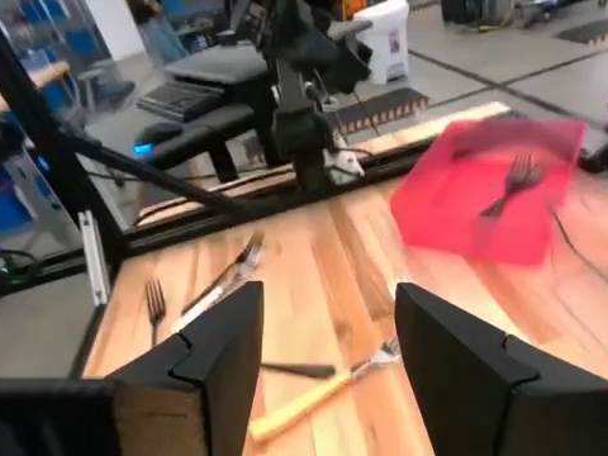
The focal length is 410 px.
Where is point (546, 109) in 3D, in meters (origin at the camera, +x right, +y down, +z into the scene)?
(1.486, -0.727, 2.547)

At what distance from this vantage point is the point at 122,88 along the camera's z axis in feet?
13.448

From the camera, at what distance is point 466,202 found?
593 mm

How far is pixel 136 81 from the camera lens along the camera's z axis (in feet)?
13.887

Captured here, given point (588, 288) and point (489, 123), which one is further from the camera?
point (489, 123)

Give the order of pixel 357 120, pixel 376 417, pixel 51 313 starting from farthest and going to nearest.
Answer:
1. pixel 357 120
2. pixel 51 313
3. pixel 376 417

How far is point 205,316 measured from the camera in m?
0.082

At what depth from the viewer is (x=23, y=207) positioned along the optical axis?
208.3 cm

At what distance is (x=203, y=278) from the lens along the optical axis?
1.990ft

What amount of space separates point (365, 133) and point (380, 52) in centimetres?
107.2

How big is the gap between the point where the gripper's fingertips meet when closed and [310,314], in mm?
391

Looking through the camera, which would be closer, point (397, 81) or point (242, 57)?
point (242, 57)

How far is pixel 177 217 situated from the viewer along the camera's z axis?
738 mm

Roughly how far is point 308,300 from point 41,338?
1.362ft

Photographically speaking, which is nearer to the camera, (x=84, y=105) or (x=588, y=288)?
(x=588, y=288)

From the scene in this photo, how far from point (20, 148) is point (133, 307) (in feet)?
1.652

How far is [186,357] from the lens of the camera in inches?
2.54

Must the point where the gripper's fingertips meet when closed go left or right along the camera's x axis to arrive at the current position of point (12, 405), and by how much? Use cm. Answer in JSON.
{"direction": "left", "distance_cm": 3.2}

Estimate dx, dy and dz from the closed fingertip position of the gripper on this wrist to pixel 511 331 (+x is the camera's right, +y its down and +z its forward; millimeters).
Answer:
(196, 82, 296)

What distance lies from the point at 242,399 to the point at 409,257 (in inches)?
18.50

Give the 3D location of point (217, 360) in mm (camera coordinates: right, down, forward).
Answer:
(-14, 21, 65)

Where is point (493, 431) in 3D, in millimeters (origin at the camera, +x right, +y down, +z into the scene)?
(29, 32, 64)

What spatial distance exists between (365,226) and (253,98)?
58.0 centimetres

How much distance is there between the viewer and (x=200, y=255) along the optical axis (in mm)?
660

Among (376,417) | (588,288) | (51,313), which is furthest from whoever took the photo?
(51,313)

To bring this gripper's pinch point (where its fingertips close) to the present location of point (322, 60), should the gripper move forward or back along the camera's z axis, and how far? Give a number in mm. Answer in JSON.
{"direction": "forward", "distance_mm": 298}

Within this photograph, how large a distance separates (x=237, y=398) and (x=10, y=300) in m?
0.815
